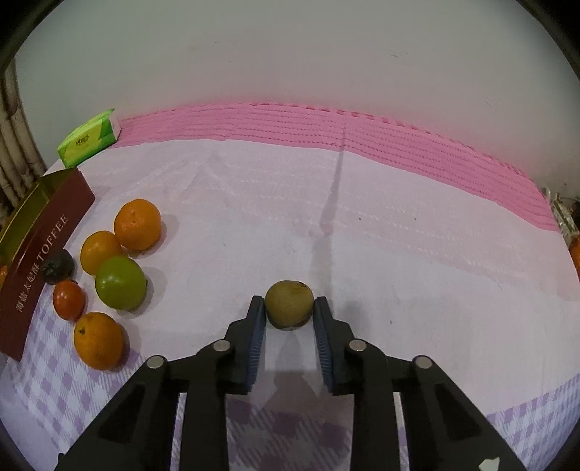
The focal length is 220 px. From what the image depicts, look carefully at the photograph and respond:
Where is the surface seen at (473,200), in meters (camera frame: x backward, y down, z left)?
(-0.196, -0.055, -0.223)

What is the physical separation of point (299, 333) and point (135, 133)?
1.441 feet

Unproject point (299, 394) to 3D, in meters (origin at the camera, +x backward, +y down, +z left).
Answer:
(-0.097, 0.076, -0.006)

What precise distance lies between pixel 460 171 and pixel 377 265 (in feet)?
0.766

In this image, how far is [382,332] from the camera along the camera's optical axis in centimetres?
11.6

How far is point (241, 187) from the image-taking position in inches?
7.57

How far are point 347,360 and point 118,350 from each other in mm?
125

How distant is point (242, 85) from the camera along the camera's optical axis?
313 mm

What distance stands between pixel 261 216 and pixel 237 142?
134mm

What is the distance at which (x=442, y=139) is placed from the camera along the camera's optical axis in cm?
28.0

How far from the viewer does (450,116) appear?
0.849 ft

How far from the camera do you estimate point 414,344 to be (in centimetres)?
11.0

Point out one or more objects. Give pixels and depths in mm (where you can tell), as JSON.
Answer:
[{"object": "dark fruit", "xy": [58, 266]}, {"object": "small tomato", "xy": [69, 300]}, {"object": "brown-green kiwi", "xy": [289, 303], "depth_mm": 110}, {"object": "green fruit", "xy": [120, 283], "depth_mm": 104}, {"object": "pink mat", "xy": [363, 127], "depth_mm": 277}]

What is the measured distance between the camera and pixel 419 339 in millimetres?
111

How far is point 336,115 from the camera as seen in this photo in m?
0.301

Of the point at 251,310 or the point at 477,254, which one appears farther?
the point at 477,254

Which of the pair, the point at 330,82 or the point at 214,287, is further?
the point at 330,82

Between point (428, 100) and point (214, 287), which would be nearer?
point (214, 287)
